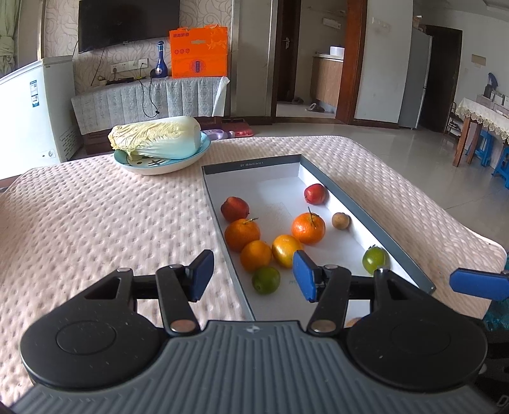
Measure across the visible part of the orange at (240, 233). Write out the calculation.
True span ≈ 3.9 cm
Endpoints: (226, 243), (256, 223)
Apparent span = √((256 − 226)² + (243 − 223)²) = 36 px
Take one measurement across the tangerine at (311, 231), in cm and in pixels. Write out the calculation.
True span ≈ 3.9 cm
Endpoints: (296, 217), (321, 240)
Apparent span = √((321 − 296)² + (240 − 217)²) = 34 px
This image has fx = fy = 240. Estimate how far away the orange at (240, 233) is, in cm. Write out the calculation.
Distance = focal length × true span / apparent span = 240 × 3.9 / 36 = 26.0 cm
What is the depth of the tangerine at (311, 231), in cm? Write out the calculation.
Distance = focal length × true span / apparent span = 240 × 3.9 / 34 = 27.5 cm
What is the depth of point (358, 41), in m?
1.913
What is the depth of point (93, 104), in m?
1.363
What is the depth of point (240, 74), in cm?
189.5
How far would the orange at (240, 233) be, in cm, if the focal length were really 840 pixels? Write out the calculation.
Distance = focal length × true span / apparent span = 840 × 3.9 / 36 = 91.0 cm
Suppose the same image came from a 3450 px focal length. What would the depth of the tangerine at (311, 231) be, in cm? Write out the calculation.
Distance = focal length × true span / apparent span = 3450 × 3.9 / 34 = 395.7 cm
